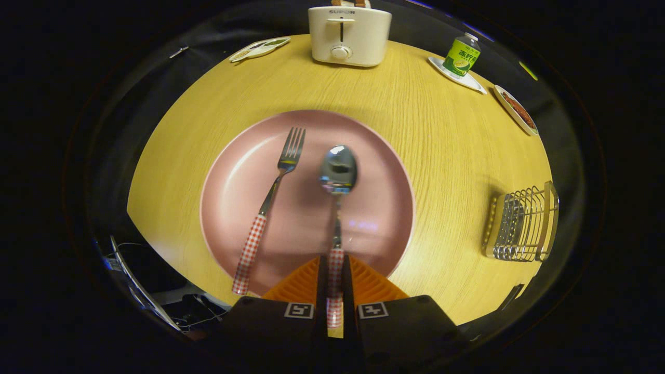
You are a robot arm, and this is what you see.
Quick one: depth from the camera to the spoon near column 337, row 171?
0.162 m, roughly.
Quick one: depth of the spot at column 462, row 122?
0.193 m, roughly.
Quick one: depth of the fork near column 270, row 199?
0.160 m, roughly.
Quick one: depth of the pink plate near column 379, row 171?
0.160 m, roughly.
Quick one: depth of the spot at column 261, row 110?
0.196 m, roughly.
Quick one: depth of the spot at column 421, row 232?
0.162 m, roughly.
